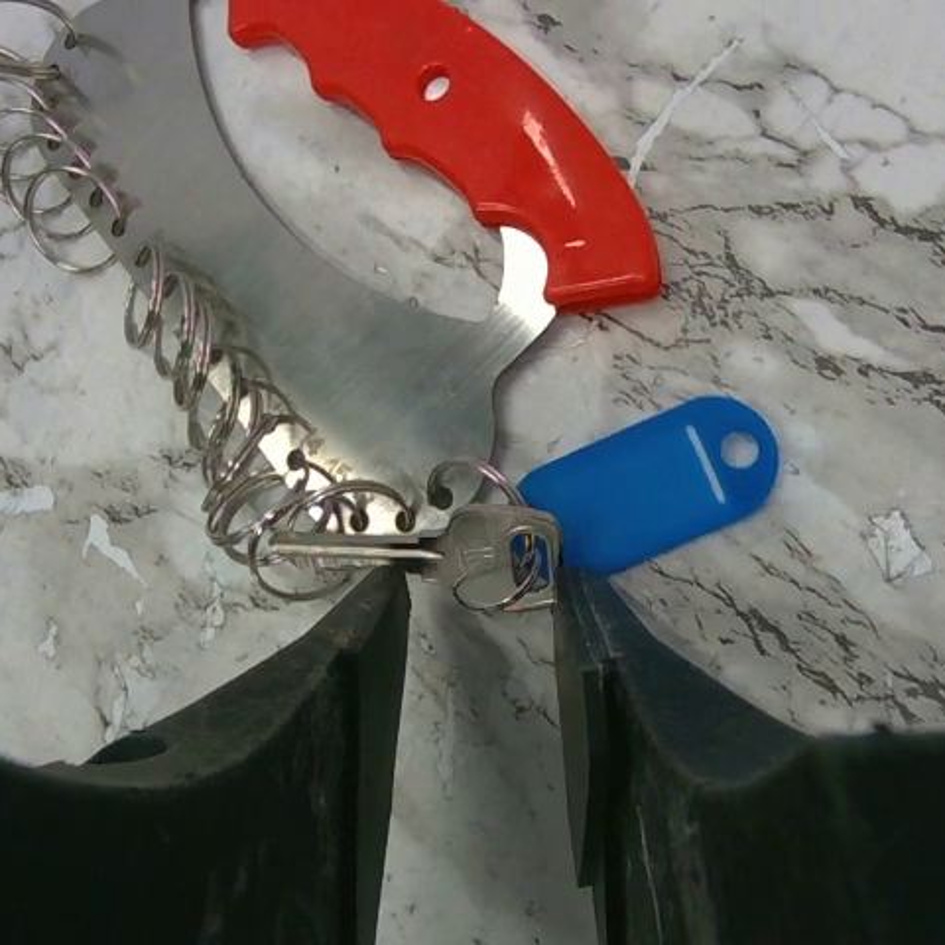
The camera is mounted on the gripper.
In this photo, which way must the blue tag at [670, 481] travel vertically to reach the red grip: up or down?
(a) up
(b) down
a
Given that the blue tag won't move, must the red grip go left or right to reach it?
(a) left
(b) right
b
